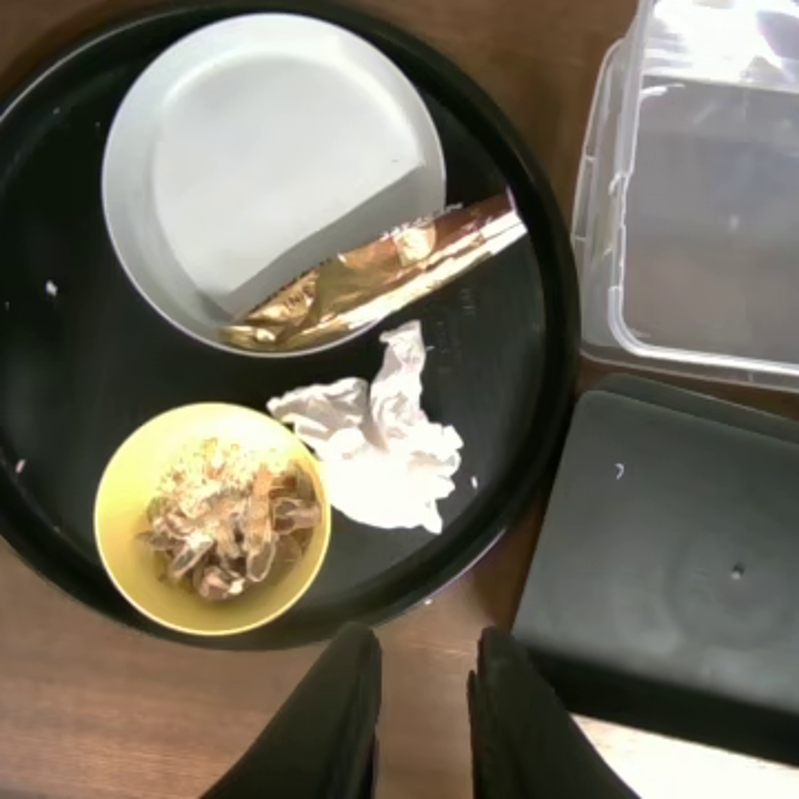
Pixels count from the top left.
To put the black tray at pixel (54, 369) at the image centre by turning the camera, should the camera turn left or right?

left

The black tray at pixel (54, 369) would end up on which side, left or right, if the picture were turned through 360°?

left

